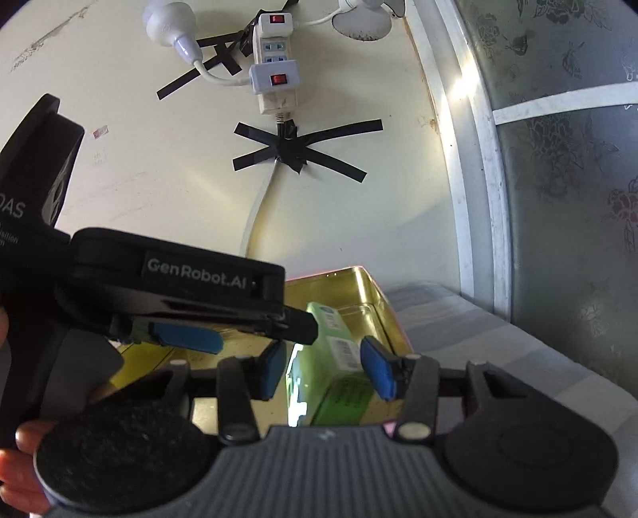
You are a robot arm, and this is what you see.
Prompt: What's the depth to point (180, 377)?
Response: roughly 7.6 cm

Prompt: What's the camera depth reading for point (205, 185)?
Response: roughly 39.5 cm

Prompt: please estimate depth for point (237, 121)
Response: roughly 38.0 cm

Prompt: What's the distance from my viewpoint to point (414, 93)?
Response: roughly 40.5 cm

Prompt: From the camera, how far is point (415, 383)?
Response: roughly 7.8 cm

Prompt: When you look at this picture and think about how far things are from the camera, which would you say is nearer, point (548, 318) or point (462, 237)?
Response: point (548, 318)

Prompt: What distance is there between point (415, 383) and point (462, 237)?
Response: roughly 43.9 cm

